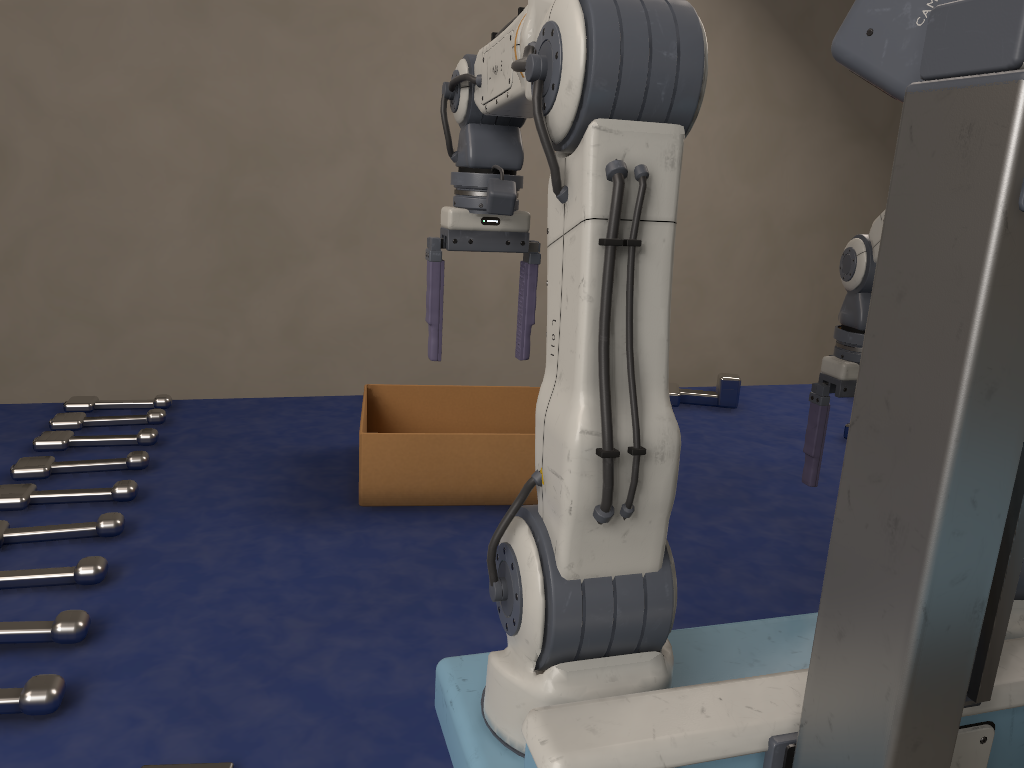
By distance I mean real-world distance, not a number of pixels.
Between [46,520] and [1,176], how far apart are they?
2.077 meters

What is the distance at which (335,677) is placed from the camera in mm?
965

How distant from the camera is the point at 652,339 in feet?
1.589

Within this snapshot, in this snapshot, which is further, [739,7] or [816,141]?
[816,141]

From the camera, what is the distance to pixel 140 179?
297.8 centimetres

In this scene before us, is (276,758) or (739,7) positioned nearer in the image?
(276,758)

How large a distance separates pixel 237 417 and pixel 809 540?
129.3 centimetres

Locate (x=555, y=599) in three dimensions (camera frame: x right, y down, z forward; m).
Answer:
(0.027, 0.132, 0.494)

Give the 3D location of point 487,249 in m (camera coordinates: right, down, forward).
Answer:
(-0.024, -0.129, 0.773)

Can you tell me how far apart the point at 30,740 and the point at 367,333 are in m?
2.599

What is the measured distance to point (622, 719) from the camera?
0.447 meters

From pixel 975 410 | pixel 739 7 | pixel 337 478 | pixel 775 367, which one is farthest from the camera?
pixel 775 367

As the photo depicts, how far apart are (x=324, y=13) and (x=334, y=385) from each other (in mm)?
1441

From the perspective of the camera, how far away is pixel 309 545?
50.98 inches

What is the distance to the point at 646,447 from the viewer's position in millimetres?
483

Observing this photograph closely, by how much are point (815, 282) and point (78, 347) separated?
3.266 meters

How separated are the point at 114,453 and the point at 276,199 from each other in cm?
172.0

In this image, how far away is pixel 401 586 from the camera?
3.884 feet

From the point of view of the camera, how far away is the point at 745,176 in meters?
3.674

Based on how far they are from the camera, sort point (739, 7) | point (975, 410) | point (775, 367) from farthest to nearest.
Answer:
point (775, 367) → point (739, 7) → point (975, 410)

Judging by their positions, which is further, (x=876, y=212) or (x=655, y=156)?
(x=876, y=212)

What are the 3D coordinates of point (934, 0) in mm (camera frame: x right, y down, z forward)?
(203, -184, 387)

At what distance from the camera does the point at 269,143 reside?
307.2 centimetres
